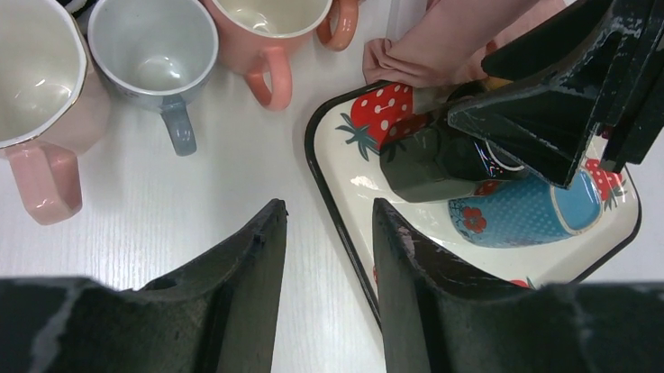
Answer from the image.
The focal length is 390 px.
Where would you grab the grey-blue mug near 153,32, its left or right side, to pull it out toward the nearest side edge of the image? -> left
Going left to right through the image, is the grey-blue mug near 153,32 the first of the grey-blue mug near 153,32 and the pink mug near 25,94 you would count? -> no
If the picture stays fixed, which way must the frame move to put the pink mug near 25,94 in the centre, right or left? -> left
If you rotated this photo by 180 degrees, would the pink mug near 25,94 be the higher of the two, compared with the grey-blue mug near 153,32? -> yes
